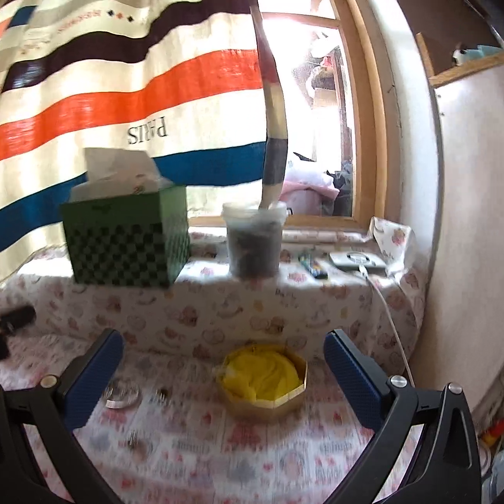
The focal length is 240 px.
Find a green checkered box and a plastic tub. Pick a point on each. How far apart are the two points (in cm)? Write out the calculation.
Green checkered box: pixel (132, 240), depth ≈ 29.8 cm
Plastic tub: pixel (252, 230), depth ≈ 31.9 cm
Gap across the image ≈ 16.1 cm
Depth gap = 31.9 − 29.8 = 2.1 cm
Straight-line distance = √(gap across the image² + depth gap²) = √(16.1² + 2.1²) = 16.2 cm
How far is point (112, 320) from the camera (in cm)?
37.9
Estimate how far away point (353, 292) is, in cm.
31.1
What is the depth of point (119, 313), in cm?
37.2
